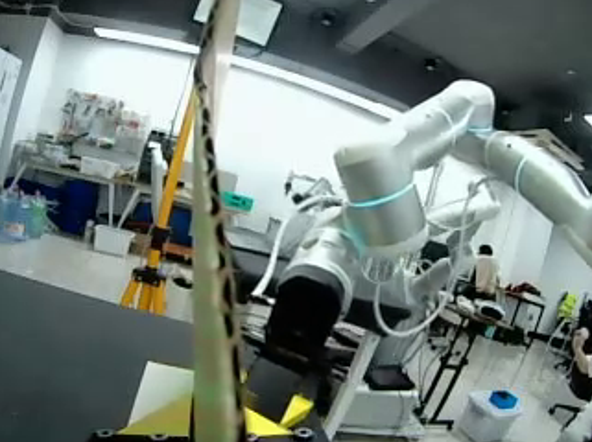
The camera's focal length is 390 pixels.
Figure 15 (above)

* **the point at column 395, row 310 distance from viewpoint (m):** 1.44
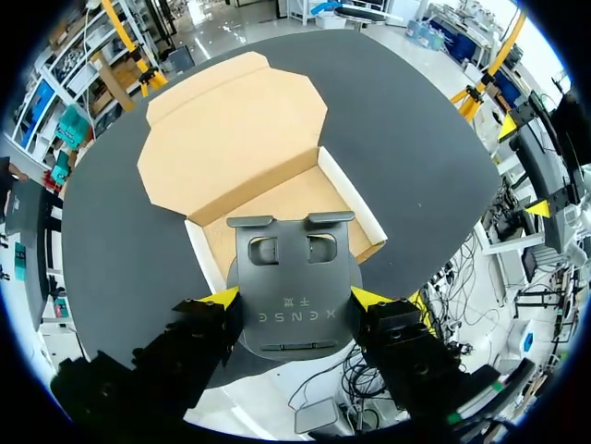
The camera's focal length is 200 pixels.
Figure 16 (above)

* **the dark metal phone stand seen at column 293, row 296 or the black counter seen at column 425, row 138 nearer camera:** dark metal phone stand
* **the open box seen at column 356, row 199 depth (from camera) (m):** 0.21
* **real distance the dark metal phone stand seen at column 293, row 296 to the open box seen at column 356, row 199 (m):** 0.15
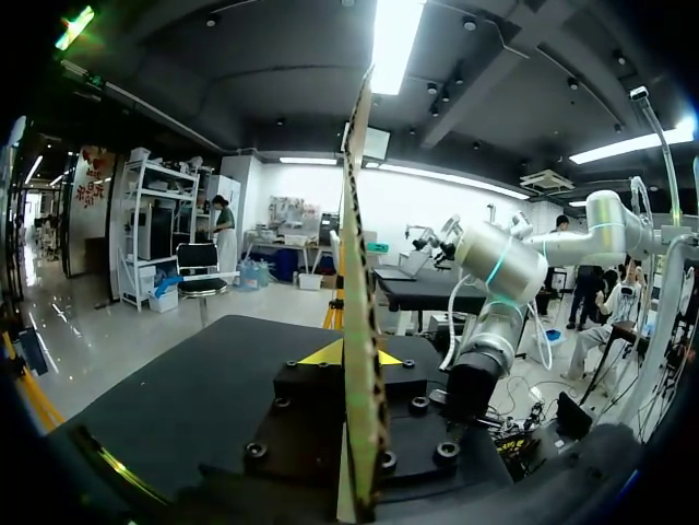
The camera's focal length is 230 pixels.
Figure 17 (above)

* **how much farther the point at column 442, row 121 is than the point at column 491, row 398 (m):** 1.70
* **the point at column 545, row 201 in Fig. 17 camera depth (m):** 4.31
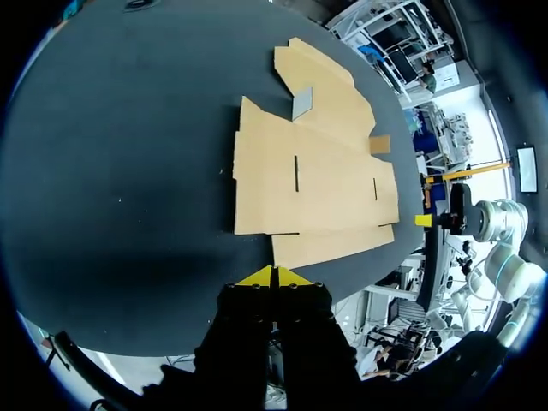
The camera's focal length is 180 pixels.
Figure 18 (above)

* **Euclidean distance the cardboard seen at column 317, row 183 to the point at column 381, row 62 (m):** 1.66
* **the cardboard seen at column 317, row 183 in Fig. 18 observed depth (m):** 0.22
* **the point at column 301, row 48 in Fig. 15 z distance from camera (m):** 4.55
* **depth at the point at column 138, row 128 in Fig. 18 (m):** 0.12
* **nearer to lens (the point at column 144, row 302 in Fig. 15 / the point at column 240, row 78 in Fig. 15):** point at column 144, row 302 in Fig. 15
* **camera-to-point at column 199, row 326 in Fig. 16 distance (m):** 0.06
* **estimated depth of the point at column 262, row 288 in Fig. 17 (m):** 3.75
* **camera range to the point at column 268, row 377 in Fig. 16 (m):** 0.78
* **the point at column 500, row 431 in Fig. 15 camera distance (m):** 2.00
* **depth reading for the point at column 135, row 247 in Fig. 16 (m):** 0.24
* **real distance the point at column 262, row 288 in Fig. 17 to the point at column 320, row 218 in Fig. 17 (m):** 1.90
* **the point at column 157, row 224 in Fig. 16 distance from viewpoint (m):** 0.25
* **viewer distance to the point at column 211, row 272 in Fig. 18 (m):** 0.15
